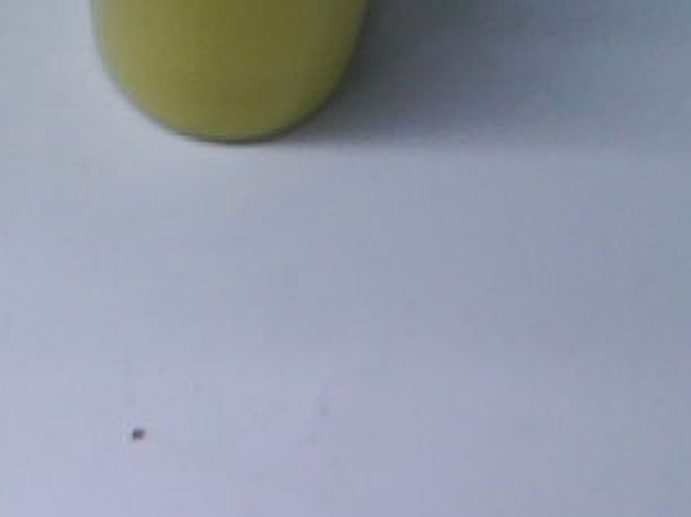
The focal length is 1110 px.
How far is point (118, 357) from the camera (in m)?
0.25
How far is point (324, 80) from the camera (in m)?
0.26
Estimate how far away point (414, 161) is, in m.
0.27
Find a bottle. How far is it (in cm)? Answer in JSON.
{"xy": [229, 5], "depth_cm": 21.3}
